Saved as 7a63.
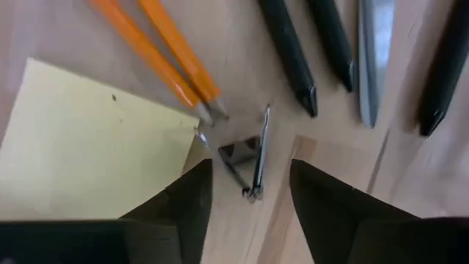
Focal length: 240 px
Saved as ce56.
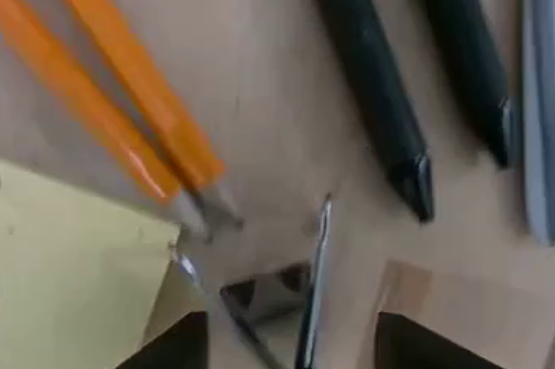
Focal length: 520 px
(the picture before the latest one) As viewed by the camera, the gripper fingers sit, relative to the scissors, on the left.
